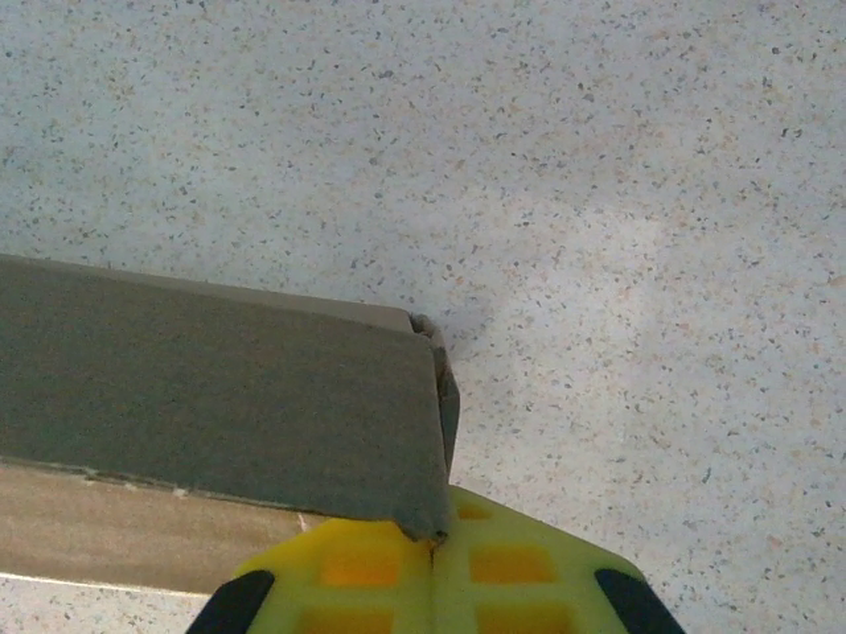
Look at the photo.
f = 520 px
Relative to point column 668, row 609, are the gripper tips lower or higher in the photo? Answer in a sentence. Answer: In the photo, the gripper tips appear higher than point column 668, row 609.
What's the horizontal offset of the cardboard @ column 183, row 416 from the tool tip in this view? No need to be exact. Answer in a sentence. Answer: I need to move sideways to line up with the cardboard @ column 183, row 416, and the move is 0.04 m left.
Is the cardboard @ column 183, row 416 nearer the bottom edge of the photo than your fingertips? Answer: No.
